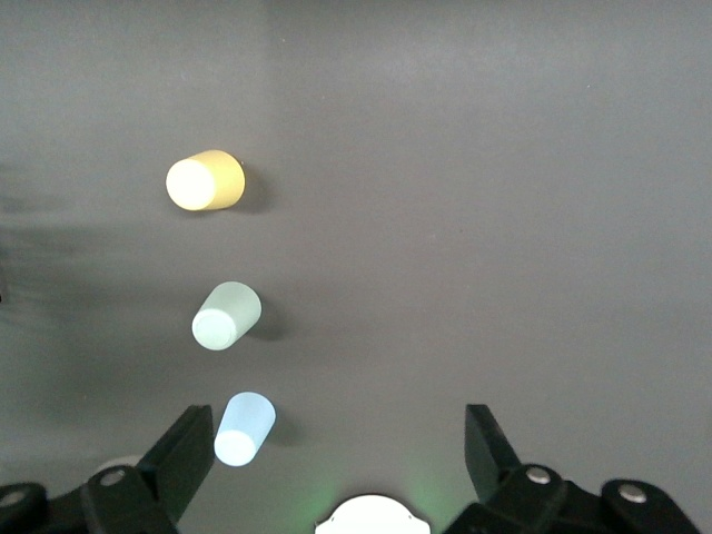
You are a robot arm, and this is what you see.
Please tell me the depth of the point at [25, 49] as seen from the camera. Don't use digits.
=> fifty-three centimetres
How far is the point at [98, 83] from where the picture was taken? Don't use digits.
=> fifty-three centimetres
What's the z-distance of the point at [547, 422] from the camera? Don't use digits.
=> sixty-six centimetres
